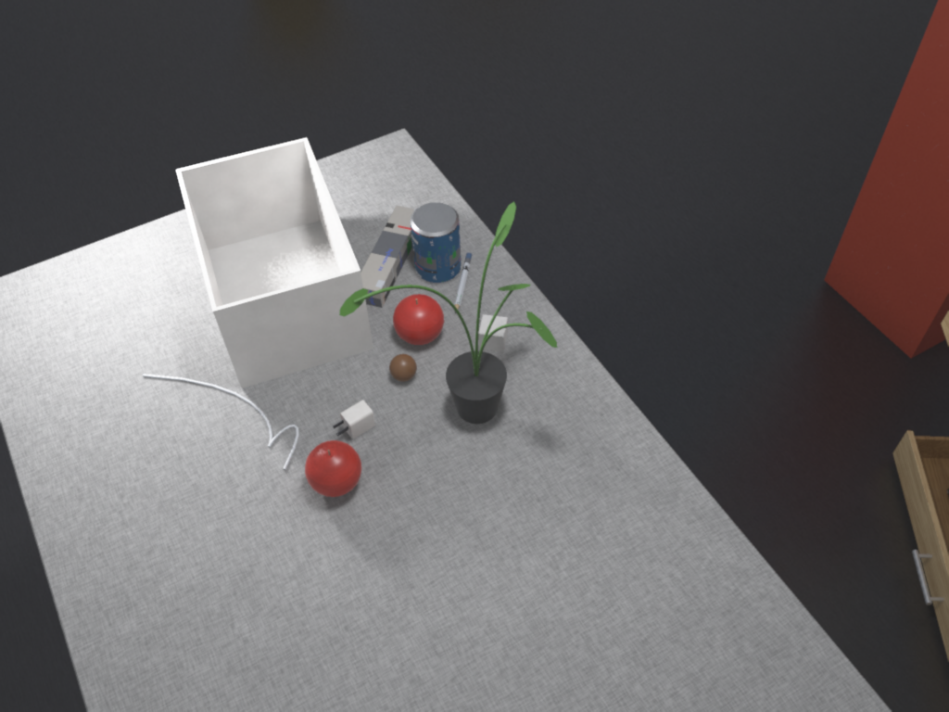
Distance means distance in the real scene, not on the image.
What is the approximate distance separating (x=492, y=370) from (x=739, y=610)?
435 millimetres

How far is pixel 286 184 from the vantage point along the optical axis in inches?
57.63

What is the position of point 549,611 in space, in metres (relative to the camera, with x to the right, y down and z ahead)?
(0.090, 0.310, 1.118)

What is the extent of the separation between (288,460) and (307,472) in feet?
0.25

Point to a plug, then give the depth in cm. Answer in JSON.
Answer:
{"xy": [356, 420], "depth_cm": 125.1}

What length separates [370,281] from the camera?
140.8cm

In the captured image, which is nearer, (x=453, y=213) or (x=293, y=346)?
(x=293, y=346)

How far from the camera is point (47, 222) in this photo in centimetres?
260.3

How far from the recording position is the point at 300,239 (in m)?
1.52

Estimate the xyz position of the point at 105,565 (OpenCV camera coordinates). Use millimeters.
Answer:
(-468, 266, 1167)

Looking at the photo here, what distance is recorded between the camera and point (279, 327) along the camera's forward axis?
1.27m

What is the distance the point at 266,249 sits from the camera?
1.50 metres

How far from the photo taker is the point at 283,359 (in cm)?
132.0

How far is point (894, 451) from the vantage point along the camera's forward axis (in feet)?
6.73

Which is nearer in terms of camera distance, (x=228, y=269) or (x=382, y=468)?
(x=382, y=468)

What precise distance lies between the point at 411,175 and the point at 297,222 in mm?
223

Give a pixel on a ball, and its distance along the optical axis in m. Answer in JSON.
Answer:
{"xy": [402, 367], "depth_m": 1.307}

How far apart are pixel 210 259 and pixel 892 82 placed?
237.1 centimetres

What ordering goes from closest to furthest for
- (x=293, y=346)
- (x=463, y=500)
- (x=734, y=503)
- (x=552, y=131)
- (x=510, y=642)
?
(x=510, y=642) < (x=463, y=500) < (x=293, y=346) < (x=734, y=503) < (x=552, y=131)
